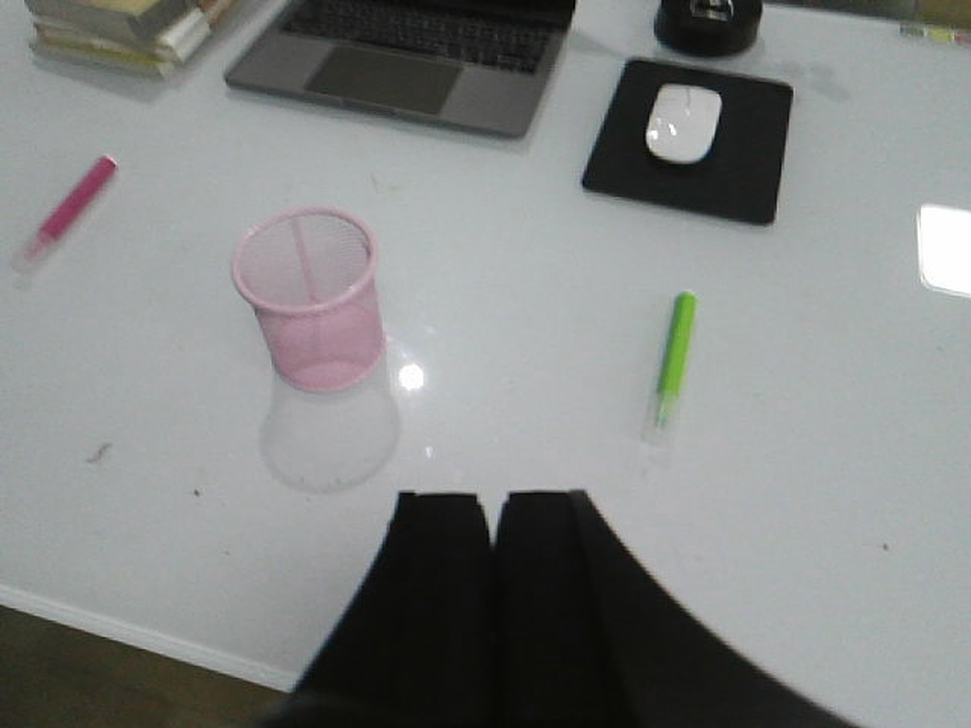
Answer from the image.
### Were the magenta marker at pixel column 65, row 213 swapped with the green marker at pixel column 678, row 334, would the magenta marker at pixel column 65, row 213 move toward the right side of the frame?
yes

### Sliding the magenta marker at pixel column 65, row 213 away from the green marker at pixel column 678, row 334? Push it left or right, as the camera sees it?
left

